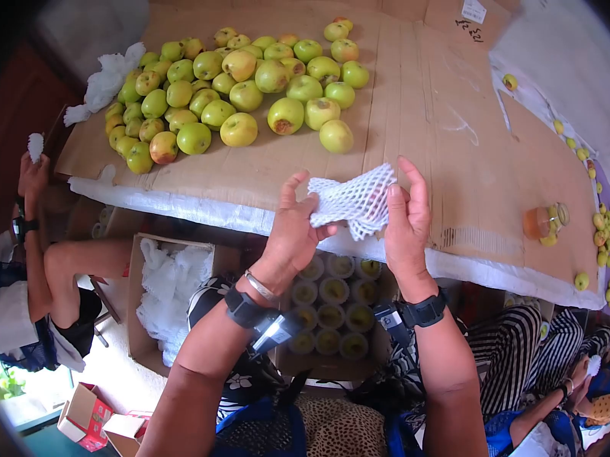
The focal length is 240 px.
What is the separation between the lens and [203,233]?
0.742 metres

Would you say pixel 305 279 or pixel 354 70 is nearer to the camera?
pixel 354 70

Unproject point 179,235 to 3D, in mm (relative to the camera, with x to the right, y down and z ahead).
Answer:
(-453, 20, 755)

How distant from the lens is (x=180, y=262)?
54.2cm

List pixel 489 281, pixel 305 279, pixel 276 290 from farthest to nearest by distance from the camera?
pixel 305 279 → pixel 489 281 → pixel 276 290

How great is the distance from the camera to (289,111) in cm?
34.1

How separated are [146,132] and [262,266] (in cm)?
37.7

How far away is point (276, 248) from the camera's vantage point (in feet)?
0.835

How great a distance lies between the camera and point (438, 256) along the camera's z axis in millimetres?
345

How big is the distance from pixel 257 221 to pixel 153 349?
66.3 cm

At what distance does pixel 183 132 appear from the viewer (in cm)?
35.1

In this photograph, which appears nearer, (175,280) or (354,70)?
(354,70)

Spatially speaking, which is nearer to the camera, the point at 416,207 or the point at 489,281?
the point at 416,207

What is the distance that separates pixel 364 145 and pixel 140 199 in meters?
0.446

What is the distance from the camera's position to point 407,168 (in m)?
0.247

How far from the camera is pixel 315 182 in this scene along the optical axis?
1.043ft

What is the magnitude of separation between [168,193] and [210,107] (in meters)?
0.174

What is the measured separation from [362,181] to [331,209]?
5.0 cm

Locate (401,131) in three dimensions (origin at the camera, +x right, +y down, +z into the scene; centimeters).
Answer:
(18.5, -19.1, 40.1)

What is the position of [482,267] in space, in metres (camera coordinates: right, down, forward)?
(0.328, 0.069, 0.337)

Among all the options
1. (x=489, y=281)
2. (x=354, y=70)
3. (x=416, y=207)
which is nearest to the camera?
(x=416, y=207)

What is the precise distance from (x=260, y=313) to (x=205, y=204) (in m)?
0.217

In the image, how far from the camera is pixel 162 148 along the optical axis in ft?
1.130
